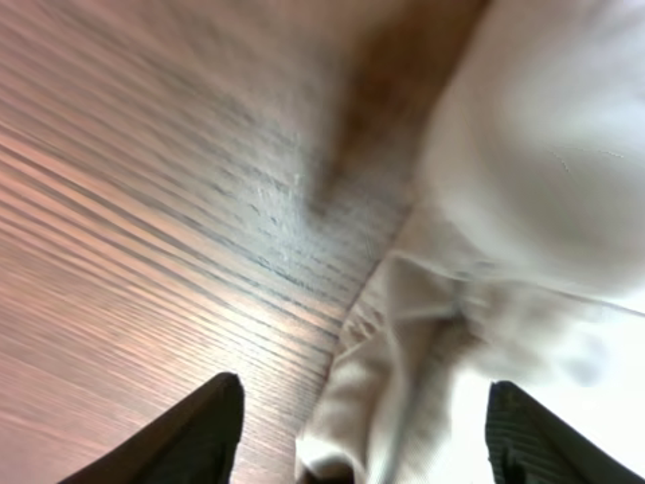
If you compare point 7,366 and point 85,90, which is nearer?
point 85,90

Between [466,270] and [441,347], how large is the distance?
1.18 inches

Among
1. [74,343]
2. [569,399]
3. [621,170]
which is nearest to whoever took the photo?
[621,170]

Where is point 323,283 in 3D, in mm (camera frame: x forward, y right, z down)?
(123, 1, 11)

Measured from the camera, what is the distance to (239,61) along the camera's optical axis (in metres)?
0.09

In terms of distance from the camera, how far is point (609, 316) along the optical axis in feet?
0.35

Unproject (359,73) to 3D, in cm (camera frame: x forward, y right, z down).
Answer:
(8.5, 0.7, -3.3)

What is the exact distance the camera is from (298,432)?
17.6cm

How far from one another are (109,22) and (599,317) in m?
0.13

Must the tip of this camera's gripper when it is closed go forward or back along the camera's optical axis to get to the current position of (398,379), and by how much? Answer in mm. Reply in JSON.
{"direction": "forward", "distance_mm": 41}

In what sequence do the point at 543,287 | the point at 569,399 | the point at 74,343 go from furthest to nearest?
the point at 74,343, the point at 569,399, the point at 543,287

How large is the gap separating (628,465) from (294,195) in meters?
0.15

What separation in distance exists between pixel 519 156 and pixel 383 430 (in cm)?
10.6

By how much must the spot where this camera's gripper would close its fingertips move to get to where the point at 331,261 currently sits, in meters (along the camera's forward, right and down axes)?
(0.023, -0.006, -0.029)

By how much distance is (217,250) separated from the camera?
4.90 inches

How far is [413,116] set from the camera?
8.8cm

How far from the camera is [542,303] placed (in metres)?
0.11

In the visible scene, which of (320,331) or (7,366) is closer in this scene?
(320,331)

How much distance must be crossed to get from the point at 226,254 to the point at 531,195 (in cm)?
8.1

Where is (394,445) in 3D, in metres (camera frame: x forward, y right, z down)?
(0.154, 0.026, 0.073)

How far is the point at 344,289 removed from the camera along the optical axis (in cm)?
12.3

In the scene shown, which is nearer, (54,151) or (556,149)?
(556,149)

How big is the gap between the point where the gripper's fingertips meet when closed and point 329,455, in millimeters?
89

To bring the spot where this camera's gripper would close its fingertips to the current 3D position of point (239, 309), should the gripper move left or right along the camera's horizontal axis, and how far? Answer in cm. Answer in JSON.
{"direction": "left", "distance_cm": 3.4}

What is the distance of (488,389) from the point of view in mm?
132

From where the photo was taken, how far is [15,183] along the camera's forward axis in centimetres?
12.6

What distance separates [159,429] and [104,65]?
7.5cm
